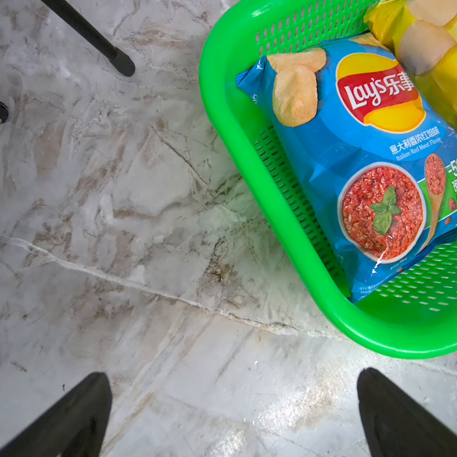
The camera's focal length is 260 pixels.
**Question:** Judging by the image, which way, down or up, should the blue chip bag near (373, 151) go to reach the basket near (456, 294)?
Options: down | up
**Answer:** down

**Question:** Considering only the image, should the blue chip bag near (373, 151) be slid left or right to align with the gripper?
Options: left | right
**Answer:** left

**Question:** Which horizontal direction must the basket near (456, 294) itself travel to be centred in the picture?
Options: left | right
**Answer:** left

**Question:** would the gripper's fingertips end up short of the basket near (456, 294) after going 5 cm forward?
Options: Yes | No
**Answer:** Yes

